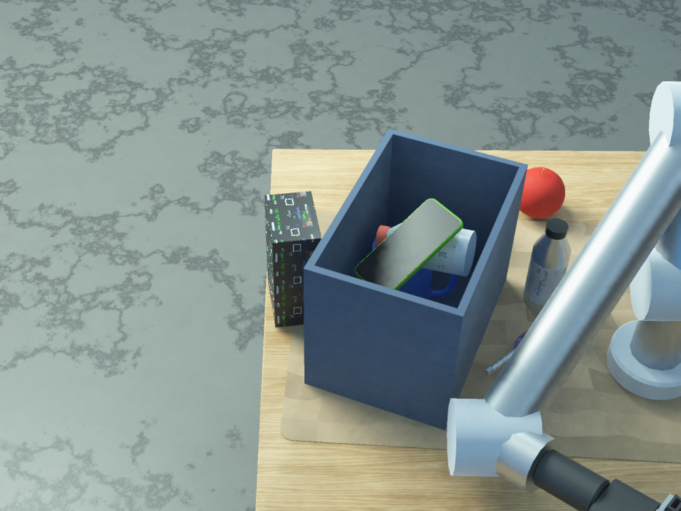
how far away is the bottle at (547,264) from the surface at (335,328)
[a] 97 cm
[b] 68 cm
[c] 33 cm
[d] 48 cm
[c] 33 cm
For this image, determine the depth of the box at (289,252).
[a] 226 cm
[b] 376 cm
[c] 136 cm
[c] 136 cm
From where the camera stands, is the surface at (507,253) or the surface at (532,403) closer?
[a] the surface at (507,253)
[b] the surface at (532,403)
[b] the surface at (532,403)
Which is at a greater distance from the camera, the surface at (428,8) or the bottle at (547,264)?
[a] the bottle at (547,264)
[b] the surface at (428,8)
[b] the surface at (428,8)
Which of these two is further from the camera: the surface at (362,179), the surface at (208,65)?
[a] the surface at (208,65)
[b] the surface at (362,179)
[a] the surface at (208,65)
Distance of the phone at (410,245) from the lens?
[a] 67 cm
[b] 134 cm
[b] 134 cm
